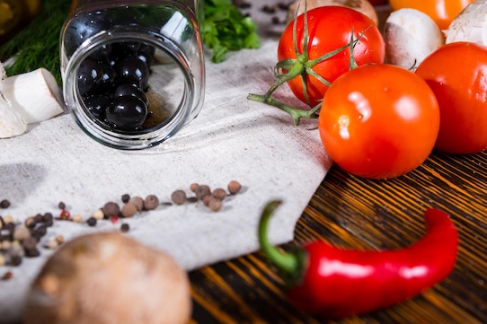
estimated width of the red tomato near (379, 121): 5.6 centimetres
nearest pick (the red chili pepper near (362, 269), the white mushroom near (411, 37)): the red chili pepper
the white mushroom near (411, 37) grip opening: 3.2 centimetres
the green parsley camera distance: 61.0 centimetres
